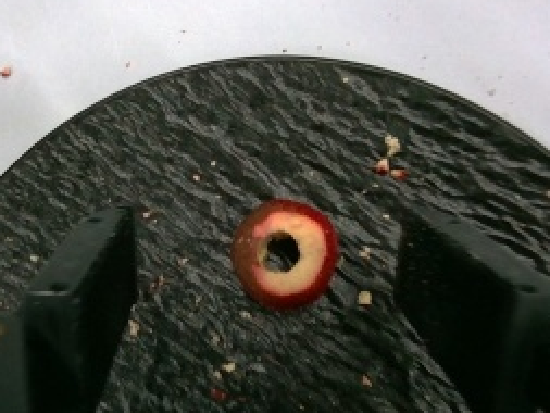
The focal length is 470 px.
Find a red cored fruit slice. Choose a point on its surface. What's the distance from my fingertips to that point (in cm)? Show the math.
Where the fingertips would meet: at (262, 224), depth ≈ 11.2 cm
Red cored fruit slice: at (285, 242), depth ≈ 12.4 cm
Ahead = object depth − fingertip depth = 12.4 − 11.2 = 1.2 cm
Right of the fingertips ≈ 0.7 cm
Down from the fingertips ≈ 0.5 cm
Distance = √(ahead² + right² + down²) = √(1.2² + 0.7² + 0.5²) = 1.5 cm
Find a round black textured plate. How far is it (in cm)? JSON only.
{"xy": [233, 133], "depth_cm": 14.2}
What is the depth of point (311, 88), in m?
0.14
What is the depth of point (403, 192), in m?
0.13
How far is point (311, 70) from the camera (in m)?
0.14
